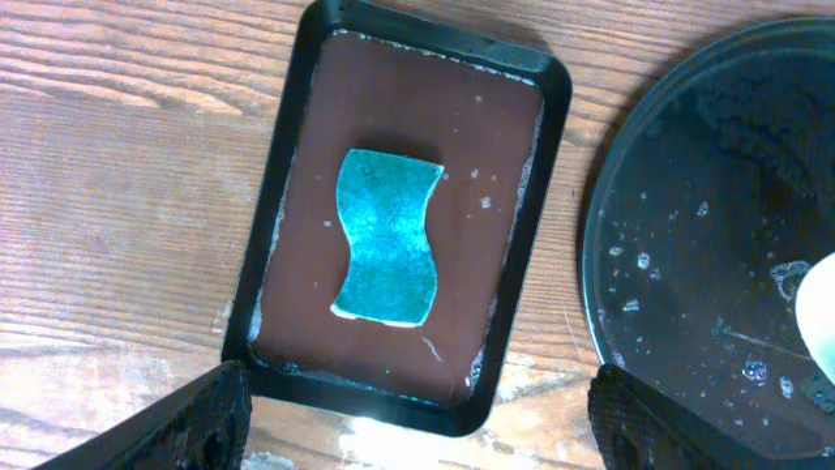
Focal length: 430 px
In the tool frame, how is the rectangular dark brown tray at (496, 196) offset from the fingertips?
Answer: 5.7 cm right, 4.3 cm down and 23.1 cm forward
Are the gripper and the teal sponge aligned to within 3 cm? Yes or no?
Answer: no
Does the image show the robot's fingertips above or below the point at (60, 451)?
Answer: above
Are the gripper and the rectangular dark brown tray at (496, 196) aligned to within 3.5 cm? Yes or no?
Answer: no
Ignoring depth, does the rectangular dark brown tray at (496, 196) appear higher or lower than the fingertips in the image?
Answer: higher
